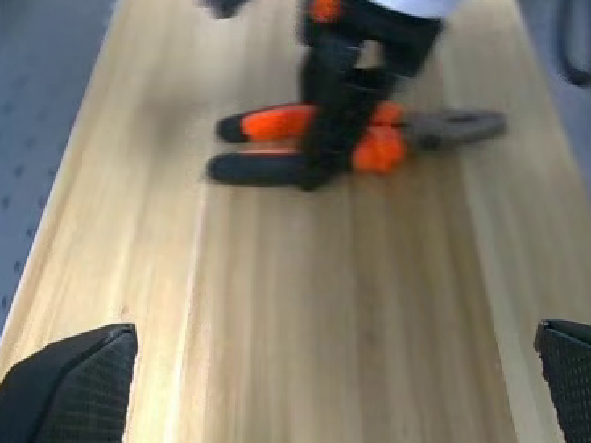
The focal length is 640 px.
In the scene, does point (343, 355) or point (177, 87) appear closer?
point (343, 355)

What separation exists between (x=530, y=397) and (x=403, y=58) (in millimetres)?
149

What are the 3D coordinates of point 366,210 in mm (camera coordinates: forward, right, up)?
(328, 36, 5)

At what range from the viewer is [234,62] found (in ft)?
1.425

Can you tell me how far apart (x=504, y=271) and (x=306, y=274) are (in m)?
0.092

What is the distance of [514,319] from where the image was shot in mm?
273

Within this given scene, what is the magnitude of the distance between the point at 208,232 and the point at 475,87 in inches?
6.83

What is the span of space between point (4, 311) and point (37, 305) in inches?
1.30

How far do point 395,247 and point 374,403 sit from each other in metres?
0.082

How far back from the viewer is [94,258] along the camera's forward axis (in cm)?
34.1

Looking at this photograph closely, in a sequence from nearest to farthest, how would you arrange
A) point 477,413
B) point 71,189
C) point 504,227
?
point 477,413, point 504,227, point 71,189

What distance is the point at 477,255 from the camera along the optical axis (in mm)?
298

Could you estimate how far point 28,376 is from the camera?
76 millimetres

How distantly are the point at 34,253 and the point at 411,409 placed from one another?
22.2 centimetres

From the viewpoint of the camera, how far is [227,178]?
0.354 metres

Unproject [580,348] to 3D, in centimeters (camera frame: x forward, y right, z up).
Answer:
(9.1, 4.1, -1.8)

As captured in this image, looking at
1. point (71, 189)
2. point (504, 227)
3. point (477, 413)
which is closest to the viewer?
point (477, 413)

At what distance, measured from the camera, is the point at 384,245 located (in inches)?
12.26

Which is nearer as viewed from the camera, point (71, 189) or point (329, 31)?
point (329, 31)

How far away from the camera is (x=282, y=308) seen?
0.298m

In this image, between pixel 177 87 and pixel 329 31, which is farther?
pixel 177 87

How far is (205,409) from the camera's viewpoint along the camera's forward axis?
272 mm

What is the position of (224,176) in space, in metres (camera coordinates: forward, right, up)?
(0.355, -0.039, 0.024)
